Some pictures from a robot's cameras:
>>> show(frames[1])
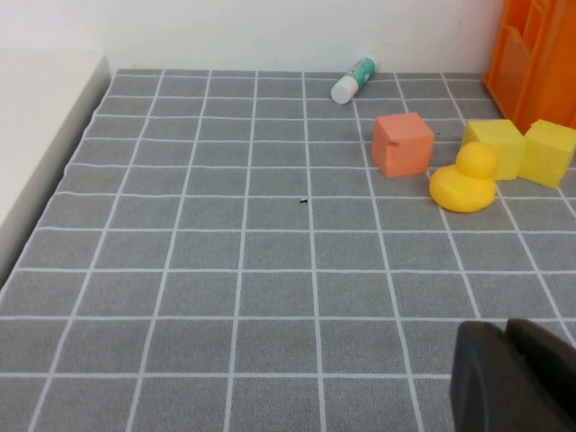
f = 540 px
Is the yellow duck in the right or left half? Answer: right
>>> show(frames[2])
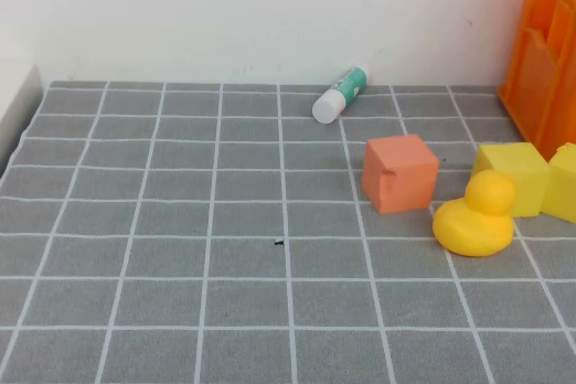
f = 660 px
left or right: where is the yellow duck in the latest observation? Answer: right
